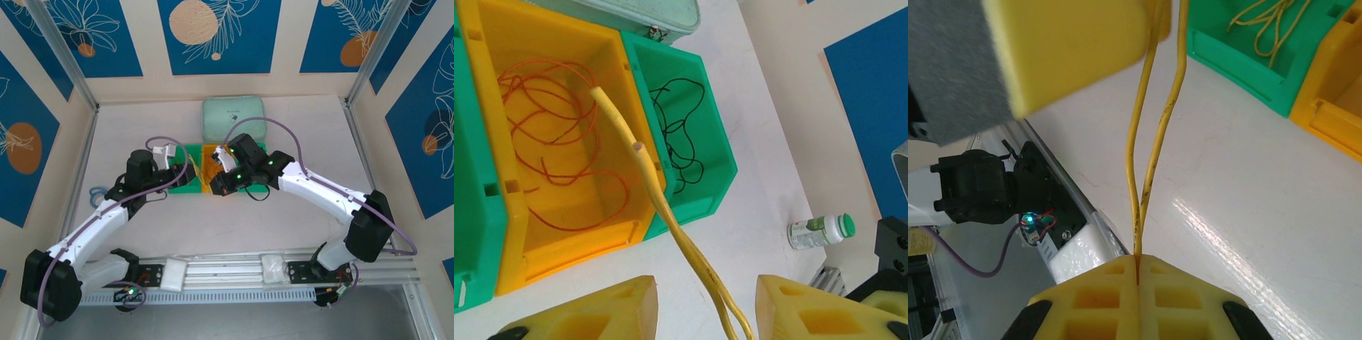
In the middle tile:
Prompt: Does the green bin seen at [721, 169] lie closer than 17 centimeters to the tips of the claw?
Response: No

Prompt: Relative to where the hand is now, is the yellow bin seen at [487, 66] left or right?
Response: Left

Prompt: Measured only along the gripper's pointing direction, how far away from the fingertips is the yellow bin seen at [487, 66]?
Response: 4.6 inches

